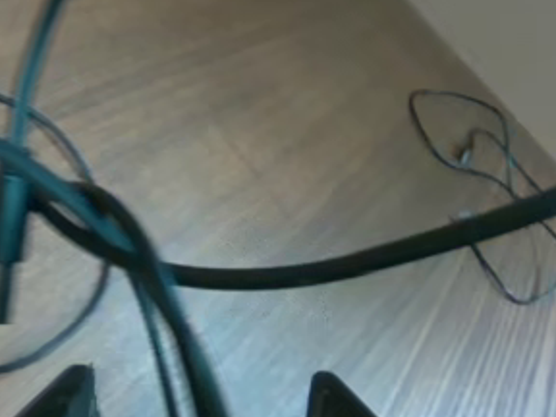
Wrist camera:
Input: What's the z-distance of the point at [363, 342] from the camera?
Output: Close to 440mm.
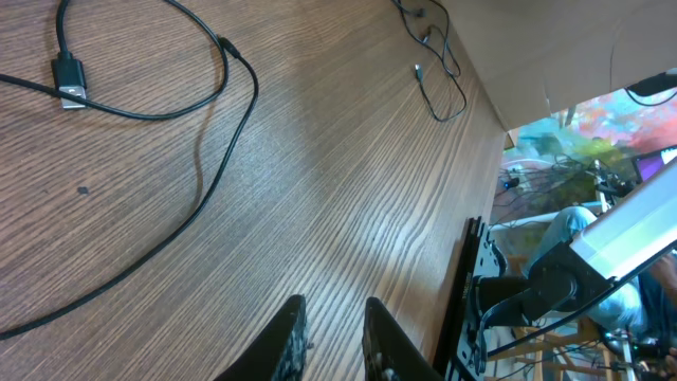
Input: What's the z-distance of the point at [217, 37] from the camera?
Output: Close to 292mm.
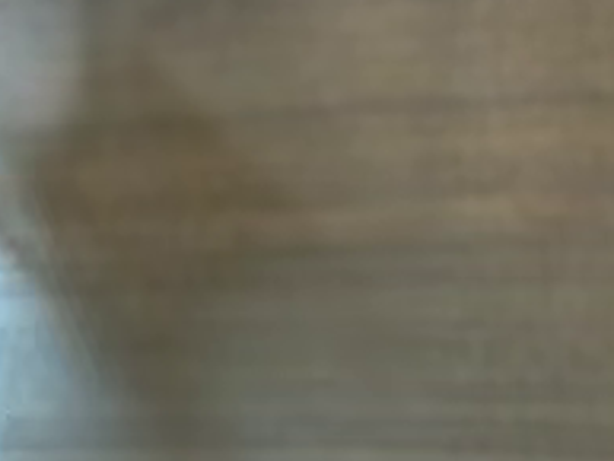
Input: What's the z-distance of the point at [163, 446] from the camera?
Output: Close to 420mm.
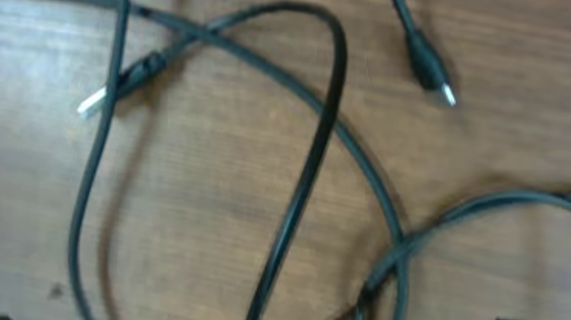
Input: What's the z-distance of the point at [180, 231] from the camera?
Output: Close to 191mm.
